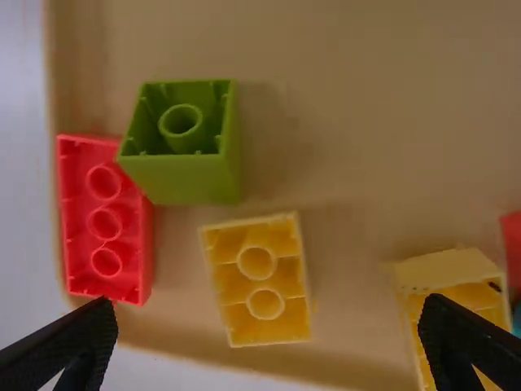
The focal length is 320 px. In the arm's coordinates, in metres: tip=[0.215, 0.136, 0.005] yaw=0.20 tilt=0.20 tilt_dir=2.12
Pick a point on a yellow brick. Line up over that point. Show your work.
Yellow brick: at (256, 282)
Where the gripper would land: (272, 284)
Gap right in the picture ≈ -0.005 m
Gap up in the picture ≈ -0.001 m
Picture right, in the arm's axes = (cos(yaw), sin(yaw)) = (cos(0.20), sin(0.20)) = (0.980, 0.199)
Picture up, in the arm's axes = (-sin(yaw), cos(yaw)) = (-0.199, 0.980)
Move = gap right * picture right + gap up * picture up = -0.005 * (0.980, 0.199) + (-0.001) * (-0.199, 0.980) = (-0.005, -0.002) m
New position = tip + move = (0.215, 0.136) + (-0.005, -0.002) = (0.210, 0.134) m
Length of the move = sqrt((-0.005)^2 + (-0.002)^2) = 0.005 m
Already lined up (within 0.02 m)? 0.005 < 0.02, so yes
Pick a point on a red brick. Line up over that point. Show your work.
Red brick: at (103, 223)
Where the gripper would land: (272, 284)
Gap right in the picture ≈ -0.067 m
Gap up in the picture ≈ 0.016 m
Picture right, in the arm's axes = (cos(yaw), sin(yaw)) = (cos(0.20), sin(0.20)) = (0.980, 0.199)
Picture up, in the arm's axes = (-sin(yaw), cos(yaw)) = (-0.199, 0.980)
Move = gap right * picture right + gap up * picture up = -0.067 * (0.980, 0.199) + 0.016 * (-0.199, 0.980) = (-0.069, 0.002) m
New position = tip + move = (0.215, 0.136) + (-0.069, 0.002) = (0.146, 0.138) m
Length of the move = sqrt((-0.069)^2 + 0.002^2) = 0.069 m
Already lined up (within 0.02 m)? 0.069 >= 0.02, so no
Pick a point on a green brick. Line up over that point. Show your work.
Green brick: at (183, 142)
Where the gripper would land: (272, 284)
Gap right in the picture ≈ -0.027 m
Gap up in the picture ≈ 0.049 m
Picture right, in the arm's axes = (cos(yaw), sin(yaw)) = (cos(0.20), sin(0.20)) = (0.980, 0.199)
Picture up, in the arm's axes = (-sin(yaw), cos(yaw)) = (-0.199, 0.980)
Move = gap right * picture right + gap up * picture up = -0.027 * (0.980, 0.199) + 0.049 * (-0.199, 0.980) = (-0.036, 0.043) m
New position = tip + move = (0.215, 0.136) + (-0.036, 0.043) = (0.179, 0.179) m
Length of the move = sqrt((-0.036)^2 + 0.043^2) = 0.056 m
Already lined up (within 0.02 m)? 0.056 >= 0.02, so no
